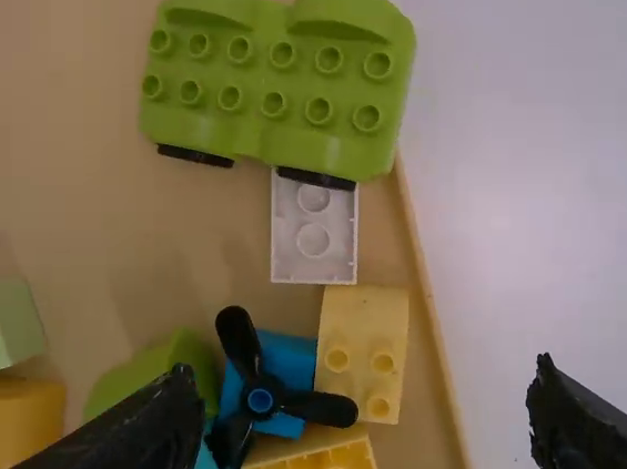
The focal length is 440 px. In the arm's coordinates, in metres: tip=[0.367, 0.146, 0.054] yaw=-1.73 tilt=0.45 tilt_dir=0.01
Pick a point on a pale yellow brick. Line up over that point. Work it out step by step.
Pale yellow brick: at (367, 345)
Going straight down, the gripper lands at: (374, 325)
Gap right in the image ≈ -0.003 m
Gap up in the image ≈ -0.007 m
Image right, in the arm's axes = (cos(yaw), sin(yaw)) = (cos(-1.73), sin(-1.73)) = (-0.159, -0.987)
Image up, in the arm's axes = (-sin(yaw), cos(yaw)) = (0.987, -0.159)
Move = gap right · image right + gap up · image up = -0.003 · (-0.159, -0.987) + (-0.007) · (0.987, -0.159) = (-0.006, 0.004) m
Goal = tip + move = (0.367, 0.146) + (-0.006, 0.004) = (0.361, 0.150) m
Distance to move = √((-0.006)² + 0.004²) = 0.007 m
Already lined up (within 0.02 m)? 0.007 < 0.02, so yes
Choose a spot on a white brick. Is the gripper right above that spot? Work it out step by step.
White brick: at (313, 235)
Going straight down, the gripper lands at: (374, 325)
Gap right in the image ≈ -0.023 m
Gap up in the image ≈ 0.033 m
Image right, in the arm's axes = (cos(yaw), sin(yaw)) = (cos(-1.73), sin(-1.73)) = (-0.159, -0.987)
Image up, in the arm's axes = (-sin(yaw), cos(yaw)) = (0.987, -0.159)
Move = gap right · image right + gap up · image up = -0.023 · (-0.159, -0.987) + 0.033 · (0.987, -0.159) = (0.036, 0.017) m
Goal = tip + move = (0.367, 0.146) + (0.036, 0.017) = (0.403, 0.163) m
Distance to move = √(0.036² + 0.017²) = 0.040 m
Lined up (within 0.02 m)? 0.040 ≥ 0.02, so no
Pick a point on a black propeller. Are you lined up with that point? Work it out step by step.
Black propeller: at (261, 399)
Going straight down, the gripper lands at: (374, 325)
Gap right in the image ≈ -0.040 m
Gap up in the image ≈ -0.024 m
Image right, in the arm's axes = (cos(yaw), sin(yaw)) = (cos(-1.73), sin(-1.73)) = (-0.159, -0.987)
Image up, in the arm's axes = (-sin(yaw), cos(yaw)) = (0.987, -0.159)
Move = gap right · image right + gap up · image up = -0.040 · (-0.159, -0.987) + (-0.024) · (0.987, -0.159) = (-0.017, 0.043) m
Goal = tip + move = (0.367, 0.146) + (-0.017, 0.043) = (0.350, 0.189) m
Distance to move = √((-0.017)² + 0.043²) = 0.046 m
Lined up (within 0.02 m)? 0.046 ≥ 0.02, so no
